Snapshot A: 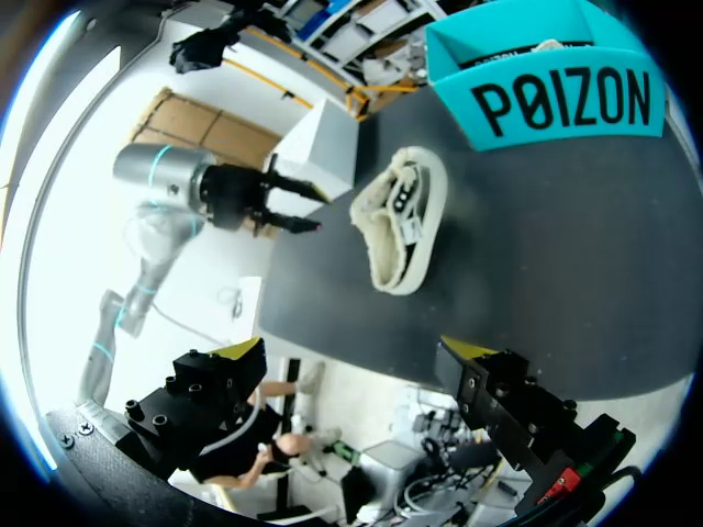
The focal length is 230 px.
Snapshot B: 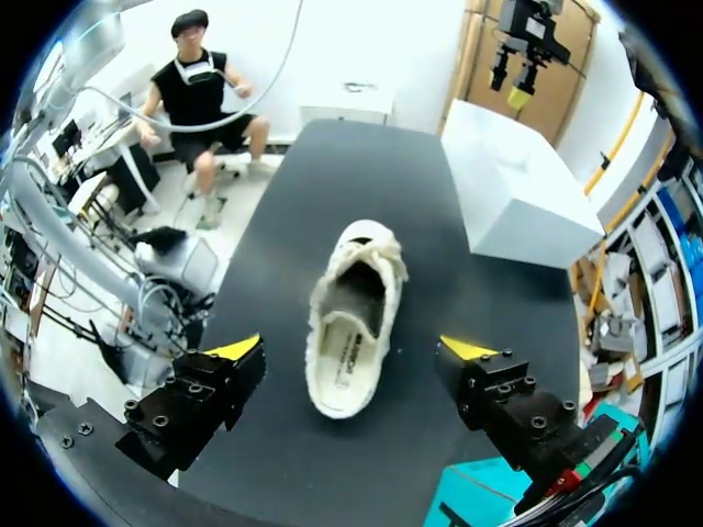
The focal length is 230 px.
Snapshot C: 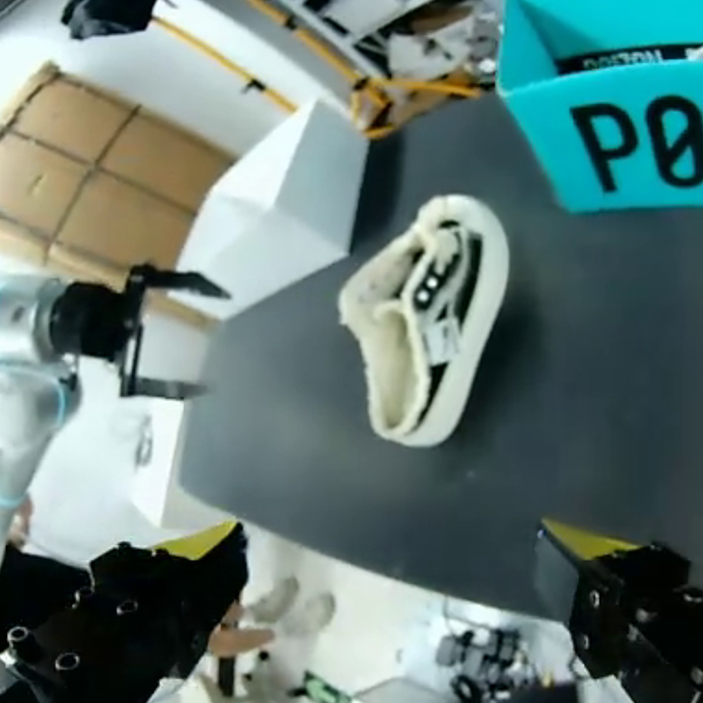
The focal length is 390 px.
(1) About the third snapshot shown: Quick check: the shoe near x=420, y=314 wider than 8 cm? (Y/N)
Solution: Y
